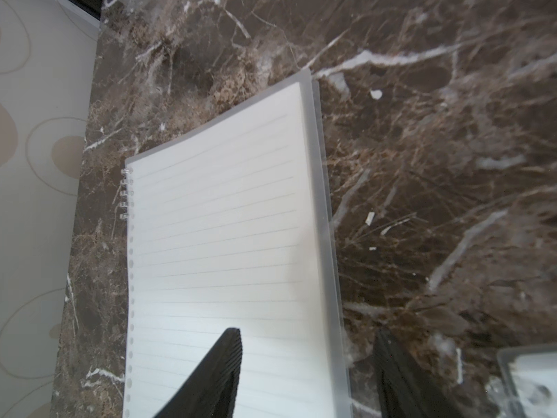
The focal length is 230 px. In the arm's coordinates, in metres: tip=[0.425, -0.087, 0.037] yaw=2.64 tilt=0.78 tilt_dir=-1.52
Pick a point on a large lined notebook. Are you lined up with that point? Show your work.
Large lined notebook: pixel (230, 242)
Going straight down, the gripper lands at: (329, 324)
Offset right in the picture ≈ -0.070 m
Offset up in the picture ≈ 0.039 m
Picture right, in the arm's axes = (cos(yaw), sin(yaw)) = (cos(2.64), sin(2.64)) = (-0.877, 0.481)
Picture up, in the arm's axes = (-sin(yaw), cos(yaw)) = (-0.481, -0.877)
Move = offset right * picture right + offset up * picture up = -0.070 * (-0.877, 0.481) + 0.039 * (-0.481, -0.877) = (0.043, -0.068) m
Goal = tip + move = (0.425, -0.087) + (0.043, -0.068) = (0.468, -0.155) m
Length of the move = sqrt(0.043^2 + (-0.068)^2) = 0.080 m
Lined up (within 0.02 m)? 0.080 >= 0.02, so no
